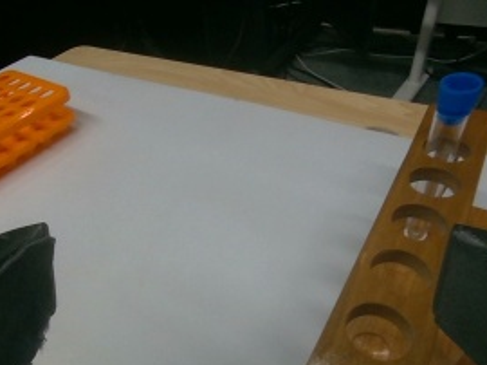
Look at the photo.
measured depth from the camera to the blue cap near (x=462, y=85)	17.6 cm
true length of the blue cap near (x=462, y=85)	2.3 cm
